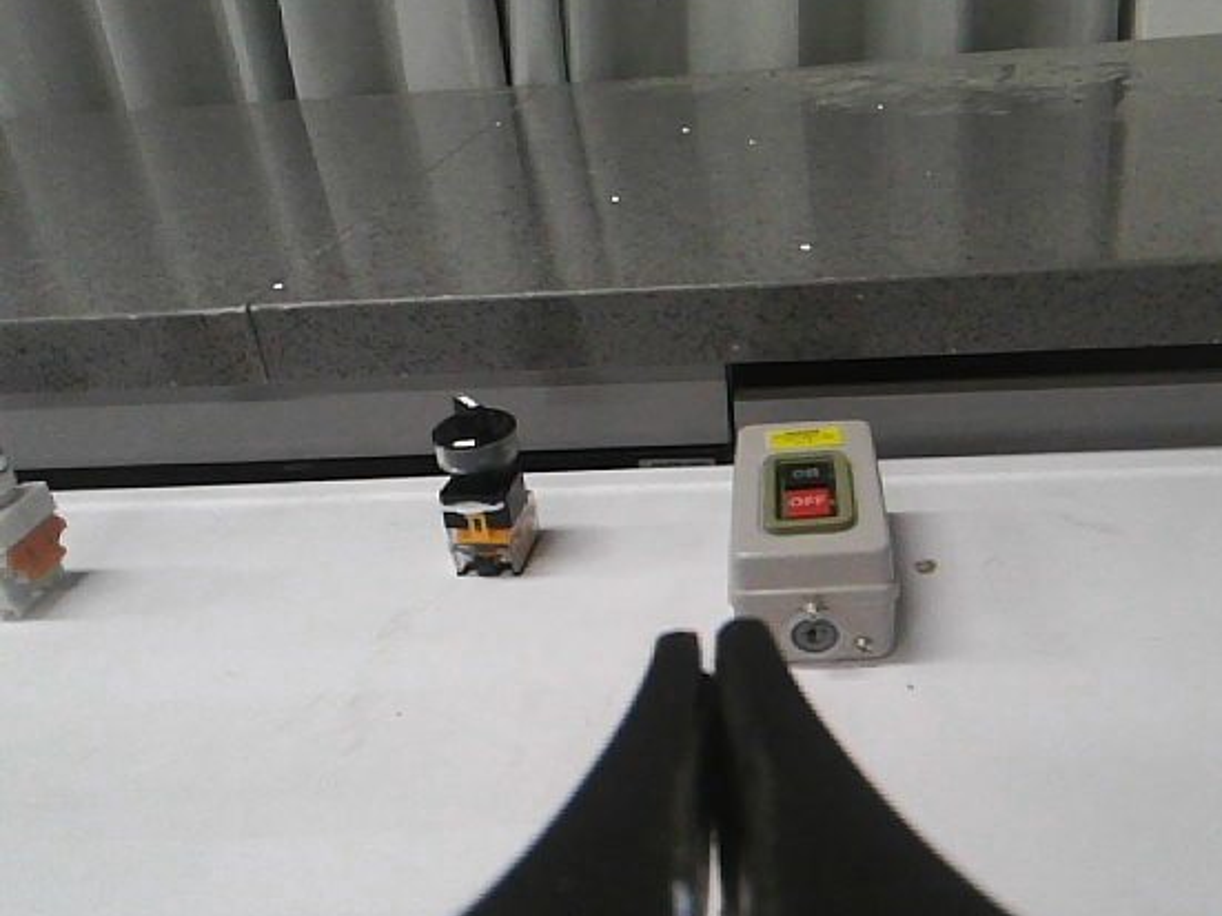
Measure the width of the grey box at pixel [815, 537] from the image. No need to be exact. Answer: Close to 57mm.
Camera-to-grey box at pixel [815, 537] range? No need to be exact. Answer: It's 382mm away.
